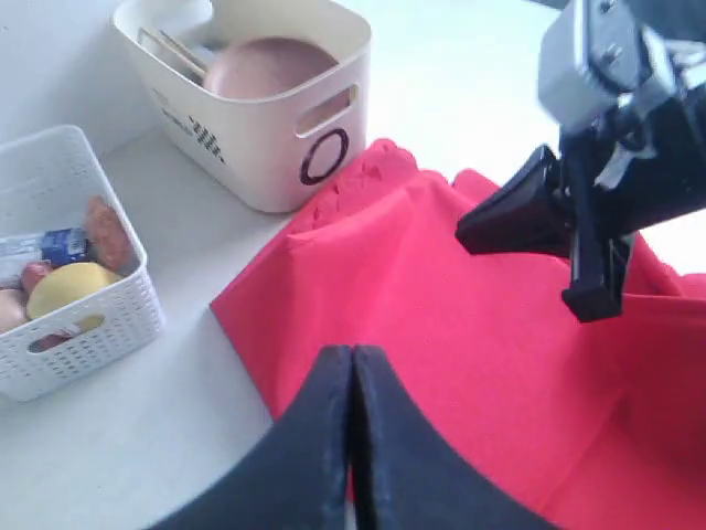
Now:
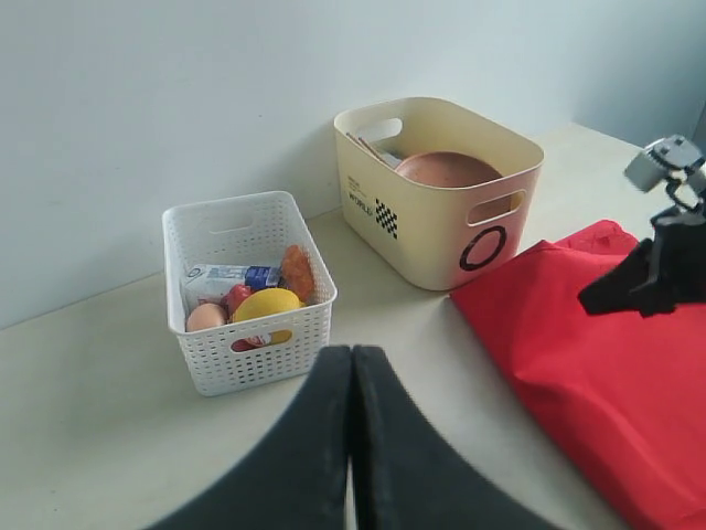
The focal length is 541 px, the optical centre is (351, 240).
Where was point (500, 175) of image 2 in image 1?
[331, 61]
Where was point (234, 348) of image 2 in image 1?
[35, 349]
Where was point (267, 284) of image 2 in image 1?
[70, 252]
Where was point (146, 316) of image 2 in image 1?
out of view
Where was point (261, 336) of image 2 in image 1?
[66, 327]
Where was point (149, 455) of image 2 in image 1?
out of view
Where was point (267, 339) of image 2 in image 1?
[75, 329]
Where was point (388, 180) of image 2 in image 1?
[195, 96]
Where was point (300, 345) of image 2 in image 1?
[121, 323]
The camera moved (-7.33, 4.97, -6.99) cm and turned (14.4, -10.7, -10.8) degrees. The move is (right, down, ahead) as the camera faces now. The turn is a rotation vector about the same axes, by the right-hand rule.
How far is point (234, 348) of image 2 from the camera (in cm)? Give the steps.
Match in image 1: (35, 349)
Lens distortion: small
Corrected for the turn = (35, 349) rotated by (-14.4, 10.7, 10.8) degrees = (116, 430)
Shift in x = 116 - 234 = -118 px
Pixels from centre = 116 - 351 = -235 px
Depth = (focal length · move right - pixels from centre · move ahead) / shift = (541 · (-7.33) - (-235) · (-6.99)) / (-118) = (-3965.53 - 1642.65) / (-118) = -5608.18 / (-118) = 47.5 cm
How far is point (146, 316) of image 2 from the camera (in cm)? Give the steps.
Match in image 1: out of view, so can't triangulate
Estimated depth ≈ 60.2 cm
